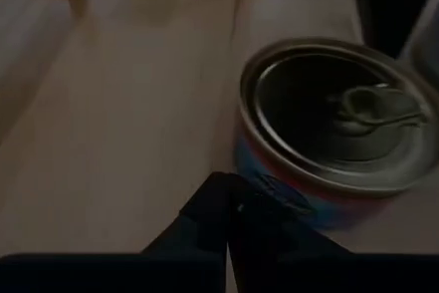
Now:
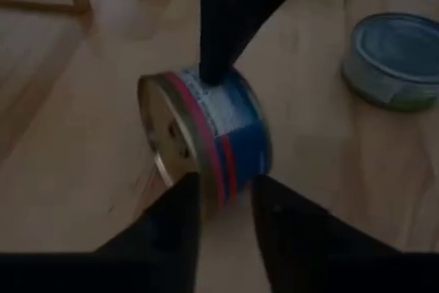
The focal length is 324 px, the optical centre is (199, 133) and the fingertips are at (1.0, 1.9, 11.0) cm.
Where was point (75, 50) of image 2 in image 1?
[66, 34]
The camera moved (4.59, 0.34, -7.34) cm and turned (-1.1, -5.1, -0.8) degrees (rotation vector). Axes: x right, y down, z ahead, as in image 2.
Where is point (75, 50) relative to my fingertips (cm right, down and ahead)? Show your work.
In image 1: (66, 34)
Lens distortion: small
Corrected for the turn = (66, 34) rotated by (1.1, 5.1, 0.8) degrees = (99, 29)
Shift in x = 99 - 75 = 24 px
Pixels from centre = 99 - 199 = -100 px
Depth = (focal length × move right - pixels from centre × move ahead) / shift = (324 × 4.59 - (-100) × (-7.34)) / 24 = (1487.16 - 734) / 24 = 753.16 / 24 = 31.4 cm
Right of the camera = (x - centre x) × depth / focal length = (75 - 199) × 31.4 / 324 = -12.0 cm
Down from the camera = (y - centre y) × depth / focal length = (50 - 133) × 31.4 / 324 = -8.0 cm
Offset = (right, down, depth) - fingertips = (-12.0, -8.0, 31.4) - (1.0, 1.9, 11.0) = (-13.0, -9.9, 20.4) cm
Would closing now pinch that exact spot? no
